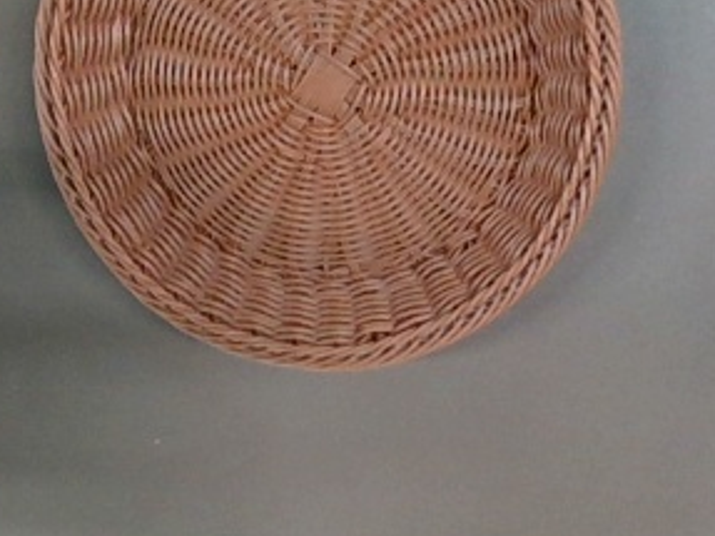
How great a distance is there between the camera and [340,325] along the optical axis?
53.5 cm

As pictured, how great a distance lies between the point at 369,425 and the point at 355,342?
85mm

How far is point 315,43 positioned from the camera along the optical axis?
20.46 inches

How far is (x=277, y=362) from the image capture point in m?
0.53

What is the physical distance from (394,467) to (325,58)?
0.25m

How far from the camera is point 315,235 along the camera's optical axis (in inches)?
21.57

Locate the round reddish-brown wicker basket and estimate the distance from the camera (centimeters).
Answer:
(327,68), 52.2 centimeters

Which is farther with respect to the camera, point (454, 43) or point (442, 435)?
point (442, 435)

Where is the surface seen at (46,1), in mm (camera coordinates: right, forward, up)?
(-157, 487, 134)

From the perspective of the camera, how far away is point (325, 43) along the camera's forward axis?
51.9 centimetres

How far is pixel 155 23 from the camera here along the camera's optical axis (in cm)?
52.3

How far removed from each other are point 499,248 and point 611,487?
18.1 centimetres

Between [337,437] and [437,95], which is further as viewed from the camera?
[337,437]

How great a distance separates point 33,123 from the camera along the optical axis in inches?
21.71

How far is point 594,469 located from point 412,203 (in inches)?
7.93

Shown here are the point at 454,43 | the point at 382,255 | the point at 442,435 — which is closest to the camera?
the point at 454,43

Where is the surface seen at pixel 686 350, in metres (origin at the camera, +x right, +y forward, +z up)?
(0.191, 0.564, -0.048)

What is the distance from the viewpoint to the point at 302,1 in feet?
1.69
